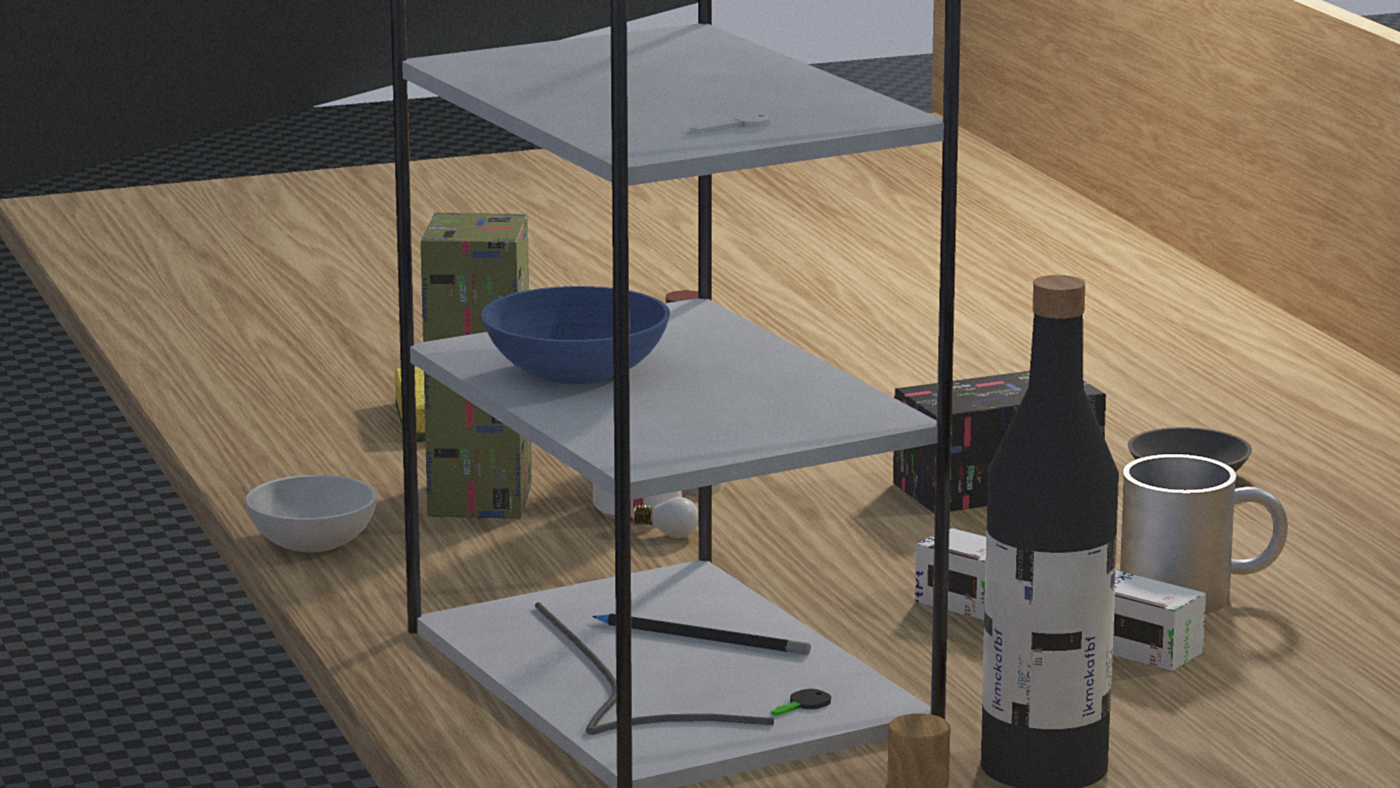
Q1. What's the distance to the bulb at pixel x=669, y=517 from the camera position? Roughly is fine.
A1. 2.6 m

Q2. What's the distance to the pen at pixel x=712, y=634 from the camera position? Roughly is fine.
A2. 2.4 m

Q3. What's the distance to the key at pixel x=804, y=701 from the camera position? Roughly is fine.
A3. 2.3 m

